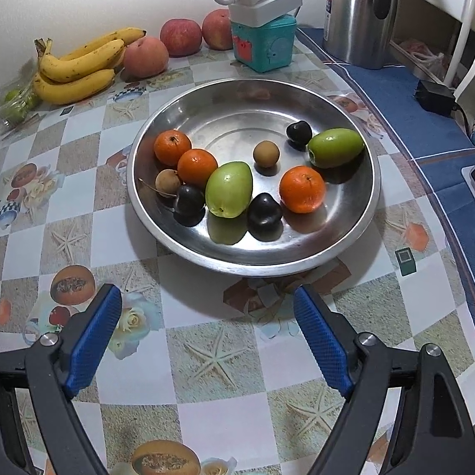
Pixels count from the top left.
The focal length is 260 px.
When sorting by increasing size, is it an error if the small tan fruit @ column 266, row 153 comes earlier than the metal tray @ column 226, row 117? Answer: no
Comparing the green fruit @ column 228, row 190 with the metal tray @ column 226, row 117, is it an error to call the green fruit @ column 228, row 190 the larger one? Answer: yes
